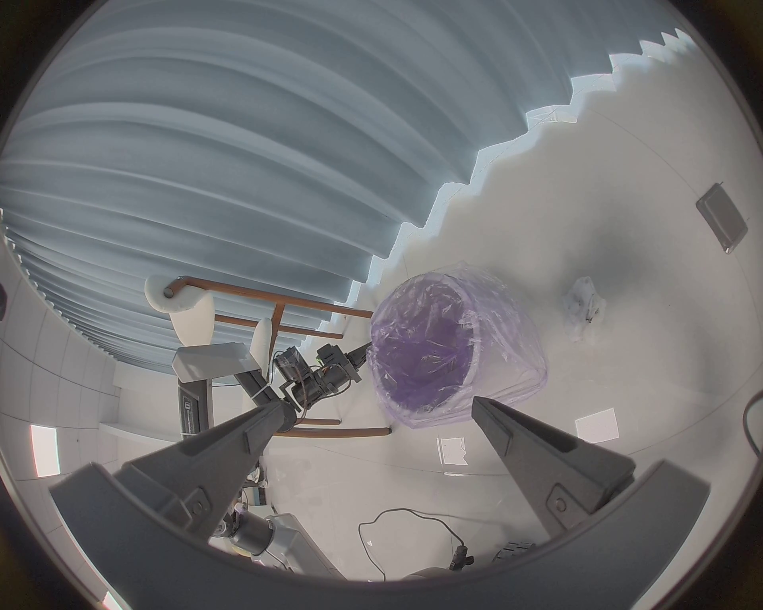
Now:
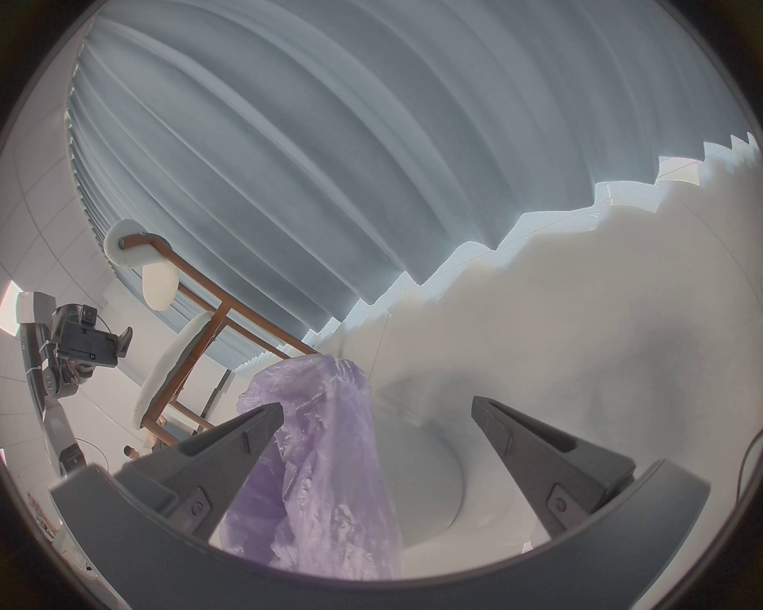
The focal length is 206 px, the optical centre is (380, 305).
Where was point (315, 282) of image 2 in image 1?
[334, 258]
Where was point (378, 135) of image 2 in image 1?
[358, 125]
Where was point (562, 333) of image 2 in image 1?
[531, 222]
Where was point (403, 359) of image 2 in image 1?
hidden
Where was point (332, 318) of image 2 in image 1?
[354, 283]
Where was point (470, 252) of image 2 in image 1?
[449, 191]
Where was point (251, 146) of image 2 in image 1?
[246, 165]
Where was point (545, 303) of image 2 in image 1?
[514, 208]
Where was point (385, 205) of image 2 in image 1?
[379, 176]
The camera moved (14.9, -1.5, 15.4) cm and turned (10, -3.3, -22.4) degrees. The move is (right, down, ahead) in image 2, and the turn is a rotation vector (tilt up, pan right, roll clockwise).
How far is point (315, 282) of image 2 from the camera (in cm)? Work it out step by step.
Match in image 1: (334, 258)
Lens distortion: small
With the camera's turn undone = (334, 258) rotated by (-10, 3.3, 22.4) degrees = (361, 283)
Disparity in x = 361 - 315 = 46 px
Pixels from centre = 361 - 380 = -19 px
Depth = (focal length · move right - pixels from centre · move ahead) / disparity = (206 · 14.9 - (-19) · 15.4) / 46 = (3069.4 - (-292.6)) / 46 = 3362 / 46 = 73.1 cm
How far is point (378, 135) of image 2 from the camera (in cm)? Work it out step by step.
Match in image 1: (358, 125)
Lens distortion: too large to triangulate
Depth by eye ≈ 37.7 cm
